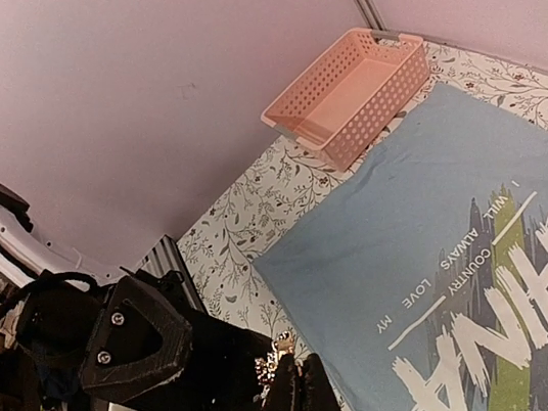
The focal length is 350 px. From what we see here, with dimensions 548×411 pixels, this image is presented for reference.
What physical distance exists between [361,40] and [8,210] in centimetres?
71.2

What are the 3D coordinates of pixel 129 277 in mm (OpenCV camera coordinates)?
(-75, 37, 167)

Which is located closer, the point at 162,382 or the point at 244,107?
the point at 162,382

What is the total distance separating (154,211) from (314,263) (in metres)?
0.41

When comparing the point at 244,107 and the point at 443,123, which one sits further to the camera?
the point at 244,107

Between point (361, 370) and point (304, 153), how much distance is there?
0.42 m

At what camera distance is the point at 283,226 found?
1.984ft

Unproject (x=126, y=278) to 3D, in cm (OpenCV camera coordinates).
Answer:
(-7.7, 3.8, 16.8)

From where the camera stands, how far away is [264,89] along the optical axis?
0.74 m

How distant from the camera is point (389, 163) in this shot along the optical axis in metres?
0.54

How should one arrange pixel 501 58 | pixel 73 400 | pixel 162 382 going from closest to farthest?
pixel 162 382
pixel 501 58
pixel 73 400

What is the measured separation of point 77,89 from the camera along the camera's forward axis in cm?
55.9

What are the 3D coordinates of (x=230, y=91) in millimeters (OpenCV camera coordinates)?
(-94, -241, 713)

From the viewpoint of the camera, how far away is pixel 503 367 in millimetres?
299

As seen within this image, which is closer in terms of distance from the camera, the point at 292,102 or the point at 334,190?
the point at 334,190

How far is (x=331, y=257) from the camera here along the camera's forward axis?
0.51 metres

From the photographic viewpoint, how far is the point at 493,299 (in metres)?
0.35

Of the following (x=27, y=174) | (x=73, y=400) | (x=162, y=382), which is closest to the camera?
(x=162, y=382)

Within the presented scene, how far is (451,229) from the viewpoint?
0.42m

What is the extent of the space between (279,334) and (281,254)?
13.6cm

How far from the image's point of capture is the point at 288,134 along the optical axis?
0.61 meters

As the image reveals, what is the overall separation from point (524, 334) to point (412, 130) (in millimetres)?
372

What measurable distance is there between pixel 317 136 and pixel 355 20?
1.144 feet
